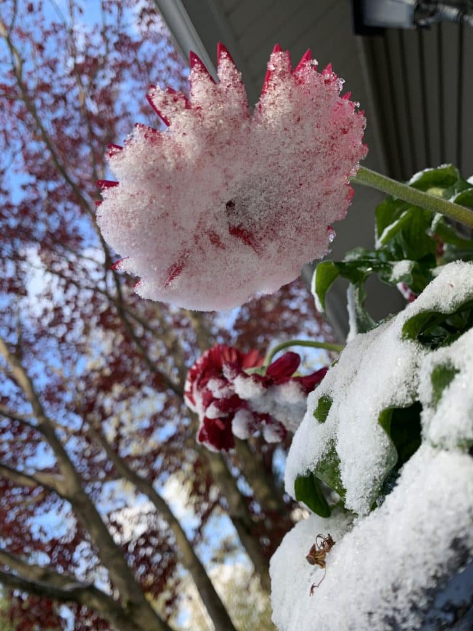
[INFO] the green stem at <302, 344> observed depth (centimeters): 42
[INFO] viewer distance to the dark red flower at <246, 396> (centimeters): 40
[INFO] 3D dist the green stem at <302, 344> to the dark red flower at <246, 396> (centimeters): 4
